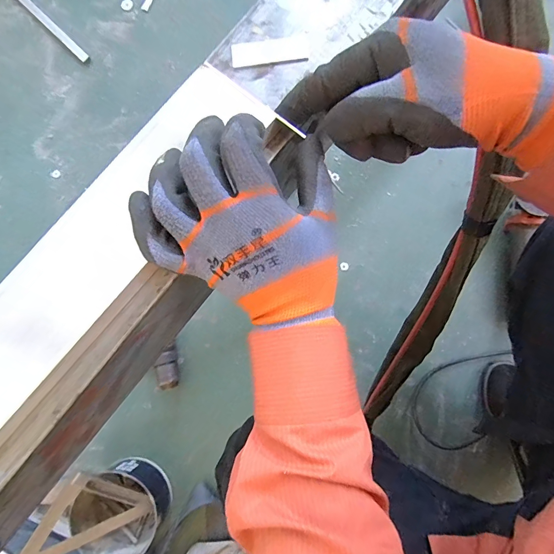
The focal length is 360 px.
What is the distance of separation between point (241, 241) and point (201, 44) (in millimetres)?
898

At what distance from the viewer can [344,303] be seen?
74.9cm

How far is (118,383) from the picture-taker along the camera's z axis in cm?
32.0

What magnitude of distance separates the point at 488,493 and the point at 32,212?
1.141 metres

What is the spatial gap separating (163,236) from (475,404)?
2.287ft

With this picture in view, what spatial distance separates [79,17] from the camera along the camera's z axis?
0.956m

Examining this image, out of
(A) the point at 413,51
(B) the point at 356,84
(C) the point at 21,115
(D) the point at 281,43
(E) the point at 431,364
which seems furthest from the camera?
(C) the point at 21,115

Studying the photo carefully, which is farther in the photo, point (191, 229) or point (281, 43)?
point (281, 43)

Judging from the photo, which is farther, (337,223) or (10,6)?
(10,6)

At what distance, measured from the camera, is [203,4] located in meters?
0.913

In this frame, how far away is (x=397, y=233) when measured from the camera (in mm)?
742

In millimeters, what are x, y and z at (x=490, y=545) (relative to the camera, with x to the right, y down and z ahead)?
(193, 243, 315)

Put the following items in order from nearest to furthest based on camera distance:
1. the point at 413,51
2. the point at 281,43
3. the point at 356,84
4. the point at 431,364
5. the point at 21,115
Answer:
1. the point at 413,51
2. the point at 356,84
3. the point at 281,43
4. the point at 431,364
5. the point at 21,115

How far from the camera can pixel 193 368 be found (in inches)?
29.74

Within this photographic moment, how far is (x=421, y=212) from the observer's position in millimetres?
717

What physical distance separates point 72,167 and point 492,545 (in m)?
1.001

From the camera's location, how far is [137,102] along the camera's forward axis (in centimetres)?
89.1

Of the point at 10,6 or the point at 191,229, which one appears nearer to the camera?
the point at 191,229

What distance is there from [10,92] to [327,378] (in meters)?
1.103

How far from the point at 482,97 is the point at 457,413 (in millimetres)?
655

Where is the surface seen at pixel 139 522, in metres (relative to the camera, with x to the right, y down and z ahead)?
(-0.266, 0.477, 0.703)

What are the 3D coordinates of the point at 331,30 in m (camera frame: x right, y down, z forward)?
(0.044, -0.198, 0.289)

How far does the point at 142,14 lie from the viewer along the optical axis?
35.95 inches
